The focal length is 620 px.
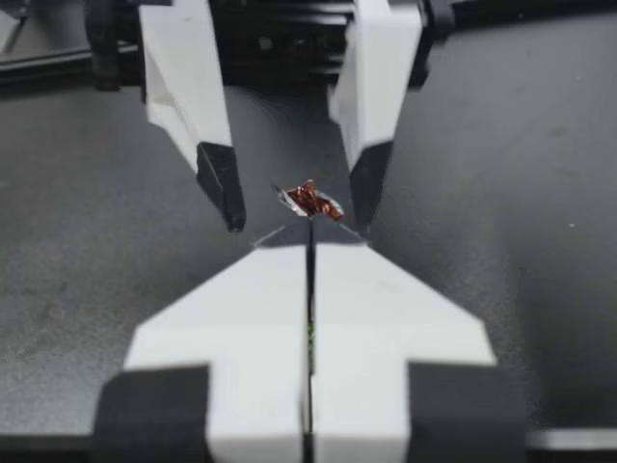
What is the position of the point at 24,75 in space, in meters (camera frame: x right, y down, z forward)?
(-0.286, -0.168, 0.624)

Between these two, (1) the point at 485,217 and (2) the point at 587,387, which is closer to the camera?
(2) the point at 587,387

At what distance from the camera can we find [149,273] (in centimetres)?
45.3

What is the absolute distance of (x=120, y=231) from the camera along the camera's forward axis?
0.483 metres

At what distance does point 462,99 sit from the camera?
528mm

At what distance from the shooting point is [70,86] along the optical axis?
0.615m

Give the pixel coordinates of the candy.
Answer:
[310, 200]

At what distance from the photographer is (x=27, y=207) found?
0.514 meters

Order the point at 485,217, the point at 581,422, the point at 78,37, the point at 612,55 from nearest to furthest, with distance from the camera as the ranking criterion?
the point at 581,422 → the point at 485,217 → the point at 612,55 → the point at 78,37

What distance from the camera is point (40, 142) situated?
56.7cm

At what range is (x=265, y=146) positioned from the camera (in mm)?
524

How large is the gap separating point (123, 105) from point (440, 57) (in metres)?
0.301

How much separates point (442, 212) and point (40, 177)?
345 millimetres

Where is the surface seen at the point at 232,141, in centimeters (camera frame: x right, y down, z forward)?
(-6.3, -8.6, 53.4)

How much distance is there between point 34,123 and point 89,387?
0.302 meters

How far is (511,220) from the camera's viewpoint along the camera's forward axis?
0.440 metres

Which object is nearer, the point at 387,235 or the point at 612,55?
the point at 387,235

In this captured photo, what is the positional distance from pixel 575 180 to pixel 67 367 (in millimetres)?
384
